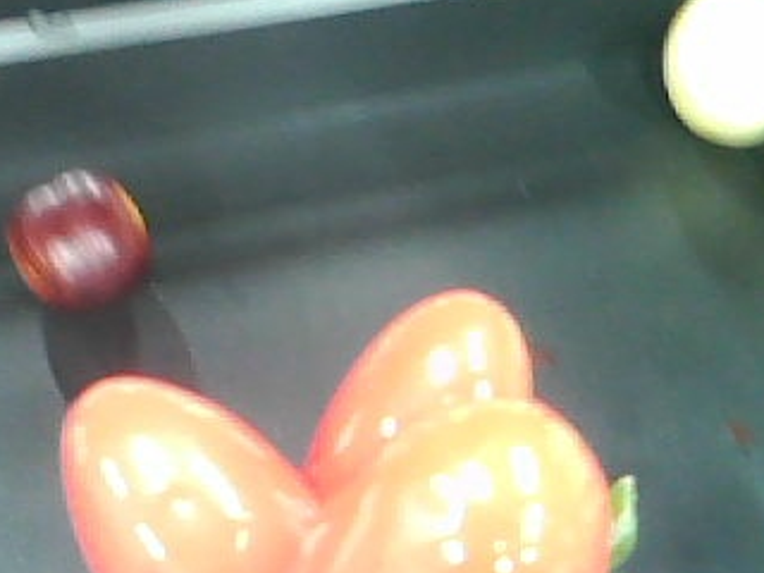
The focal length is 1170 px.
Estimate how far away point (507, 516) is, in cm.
8.5
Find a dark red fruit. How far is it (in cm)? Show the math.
Pixel: (77, 235)
Opposite edges: (20, 269), (138, 210)
Apparent size = √((138 − 20)² + (269 − 210)²) = 132 px
Actual size ≈ 6.0 cm
Depth = focal length × actual size ÷ apparent size = 1170 × 6.0 ÷ 132 = 53.2 cm
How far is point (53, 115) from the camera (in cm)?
62.3
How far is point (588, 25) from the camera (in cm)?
69.8
